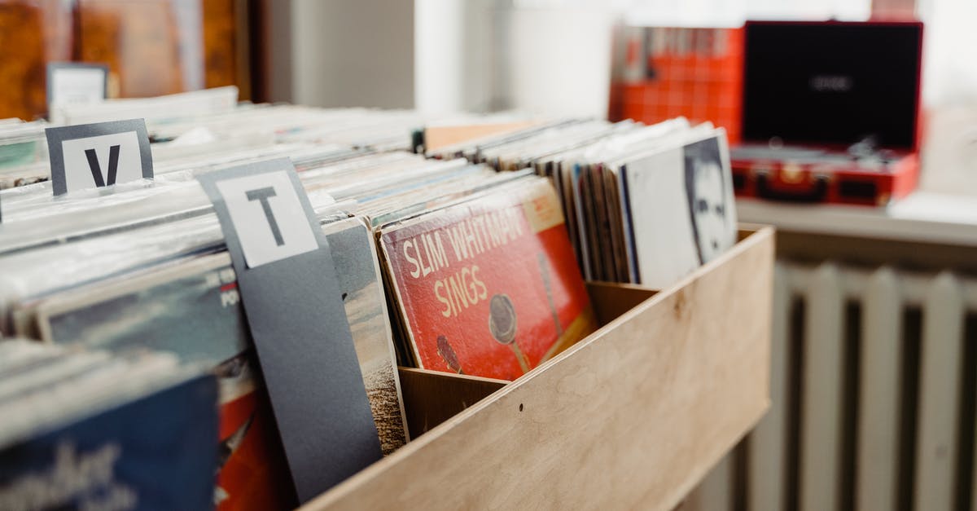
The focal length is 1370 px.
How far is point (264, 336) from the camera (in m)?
1.30
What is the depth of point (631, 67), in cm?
345.0
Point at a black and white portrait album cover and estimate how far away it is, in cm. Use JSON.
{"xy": [679, 207], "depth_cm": 198.2}
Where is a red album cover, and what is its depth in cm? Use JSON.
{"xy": [489, 284], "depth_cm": 165.7}
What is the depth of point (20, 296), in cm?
118.3
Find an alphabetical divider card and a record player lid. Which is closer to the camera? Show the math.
Alphabetical divider card: at (295, 323), depth ~ 132.8 cm
Record player lid: at (832, 82), depth ~ 305.1 cm
Depths: 132.8 < 305.1
Closer: alphabetical divider card
